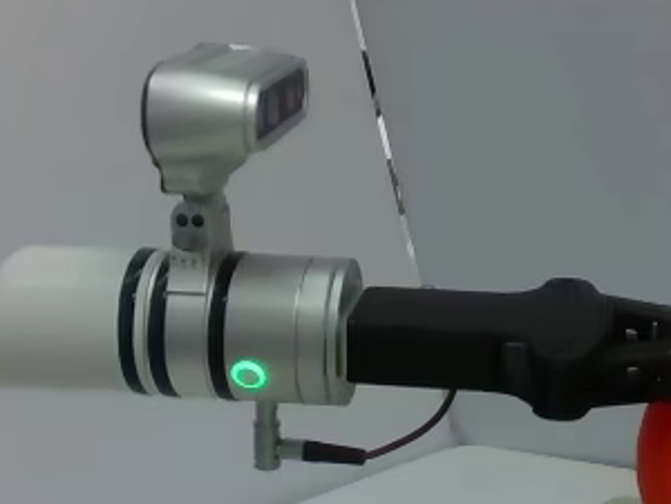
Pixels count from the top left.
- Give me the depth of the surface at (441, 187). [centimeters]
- I'd estimate 97.9 cm.
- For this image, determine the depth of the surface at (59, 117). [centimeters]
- The depth is 92.2 cm.
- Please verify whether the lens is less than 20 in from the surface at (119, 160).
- no
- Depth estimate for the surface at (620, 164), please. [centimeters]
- Depth: 80.5 cm.
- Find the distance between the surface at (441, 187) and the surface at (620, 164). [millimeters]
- Looks like 198 mm.
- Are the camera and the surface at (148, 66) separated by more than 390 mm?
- yes
